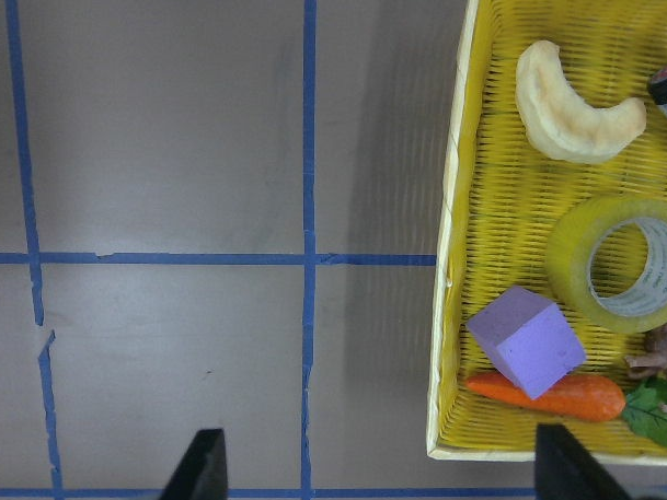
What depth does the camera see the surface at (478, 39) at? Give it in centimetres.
37.8 cm.
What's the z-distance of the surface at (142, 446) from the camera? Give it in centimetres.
49.4 cm.
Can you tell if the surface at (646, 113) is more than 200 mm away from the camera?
Yes.
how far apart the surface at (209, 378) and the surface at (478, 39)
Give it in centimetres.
37.1 cm.
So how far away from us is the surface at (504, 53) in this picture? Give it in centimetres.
42.0 cm.
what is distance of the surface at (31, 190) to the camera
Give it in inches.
17.5 in.
